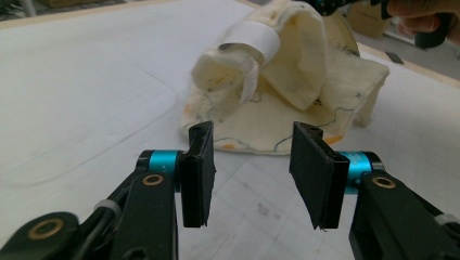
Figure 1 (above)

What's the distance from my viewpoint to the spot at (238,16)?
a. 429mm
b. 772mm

a.

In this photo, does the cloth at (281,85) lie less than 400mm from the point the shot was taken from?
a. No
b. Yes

b.

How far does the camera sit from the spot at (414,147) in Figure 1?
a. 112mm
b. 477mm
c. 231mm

c.

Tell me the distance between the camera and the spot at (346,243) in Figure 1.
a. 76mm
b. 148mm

b.

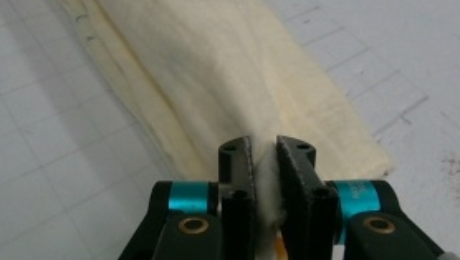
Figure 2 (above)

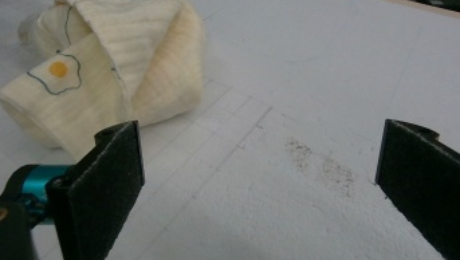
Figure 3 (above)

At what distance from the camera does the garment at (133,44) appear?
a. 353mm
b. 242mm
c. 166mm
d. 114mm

c.

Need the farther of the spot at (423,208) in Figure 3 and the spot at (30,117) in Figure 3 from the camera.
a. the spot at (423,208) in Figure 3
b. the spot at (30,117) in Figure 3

b.

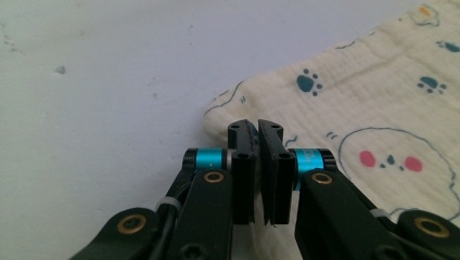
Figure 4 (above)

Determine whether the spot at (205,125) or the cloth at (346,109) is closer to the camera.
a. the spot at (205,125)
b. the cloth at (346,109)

a.

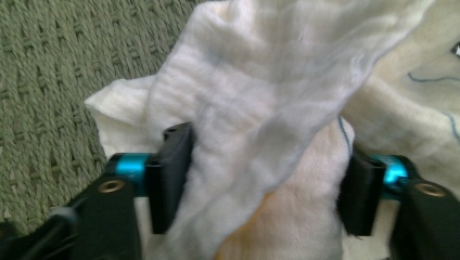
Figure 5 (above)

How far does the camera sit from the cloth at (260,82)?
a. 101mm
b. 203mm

a.

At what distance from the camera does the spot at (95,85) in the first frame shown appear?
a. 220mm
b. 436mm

a.

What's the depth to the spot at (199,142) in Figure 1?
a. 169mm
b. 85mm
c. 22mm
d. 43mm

b.

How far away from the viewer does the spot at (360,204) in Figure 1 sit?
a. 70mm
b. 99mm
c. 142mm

a.

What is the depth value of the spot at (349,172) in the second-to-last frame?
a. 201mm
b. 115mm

b.

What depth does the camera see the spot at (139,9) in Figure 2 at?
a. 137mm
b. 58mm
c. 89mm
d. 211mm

a.

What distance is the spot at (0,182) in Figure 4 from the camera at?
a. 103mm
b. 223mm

a.

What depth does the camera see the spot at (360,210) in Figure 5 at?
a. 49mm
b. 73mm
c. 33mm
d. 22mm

b.

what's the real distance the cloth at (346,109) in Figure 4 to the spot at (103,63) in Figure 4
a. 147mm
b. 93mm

a.

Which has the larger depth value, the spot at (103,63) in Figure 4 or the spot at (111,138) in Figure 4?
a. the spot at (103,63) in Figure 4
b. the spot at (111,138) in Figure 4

a.

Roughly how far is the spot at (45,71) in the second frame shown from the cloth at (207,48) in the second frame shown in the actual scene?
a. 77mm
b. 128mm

a.

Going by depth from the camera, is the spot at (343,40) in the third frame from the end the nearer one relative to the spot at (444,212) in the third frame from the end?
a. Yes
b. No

b.

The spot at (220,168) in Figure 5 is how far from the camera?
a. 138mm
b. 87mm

b.

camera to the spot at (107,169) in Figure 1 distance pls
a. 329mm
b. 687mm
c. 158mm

c.

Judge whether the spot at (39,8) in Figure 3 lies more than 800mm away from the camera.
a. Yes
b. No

b.

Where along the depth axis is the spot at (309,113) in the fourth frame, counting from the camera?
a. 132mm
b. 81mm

a.

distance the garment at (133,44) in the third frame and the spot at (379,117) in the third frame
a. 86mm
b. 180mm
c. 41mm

b.

